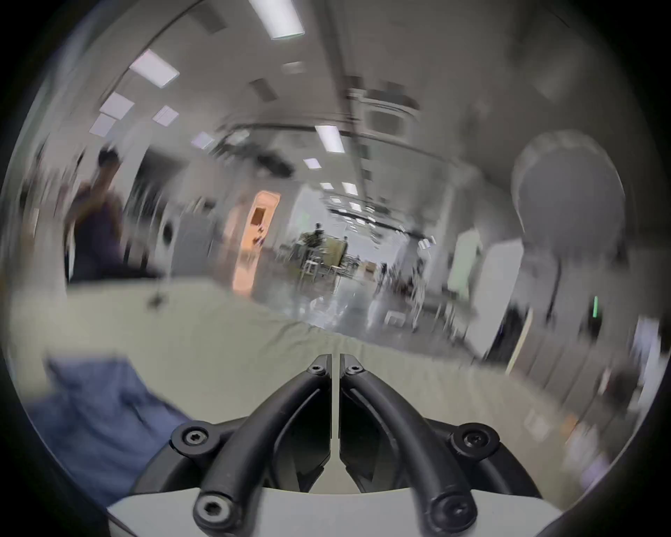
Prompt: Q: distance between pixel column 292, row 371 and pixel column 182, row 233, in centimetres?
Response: 222.1 cm

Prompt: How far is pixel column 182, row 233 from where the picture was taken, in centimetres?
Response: 184.7 cm

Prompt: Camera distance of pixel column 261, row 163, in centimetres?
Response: 647.2 cm

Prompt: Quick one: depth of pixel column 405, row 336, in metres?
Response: 2.622 m

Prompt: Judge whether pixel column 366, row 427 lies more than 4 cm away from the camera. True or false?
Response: true

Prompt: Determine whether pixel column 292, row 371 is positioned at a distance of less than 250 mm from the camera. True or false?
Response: false

